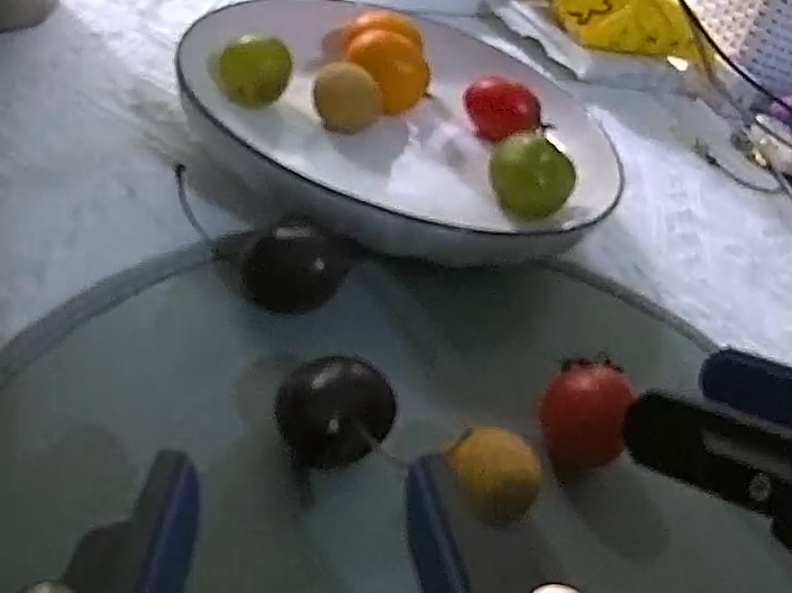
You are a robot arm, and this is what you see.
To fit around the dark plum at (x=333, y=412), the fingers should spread 0.03 m.
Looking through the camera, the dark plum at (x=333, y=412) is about 0.15 m away.
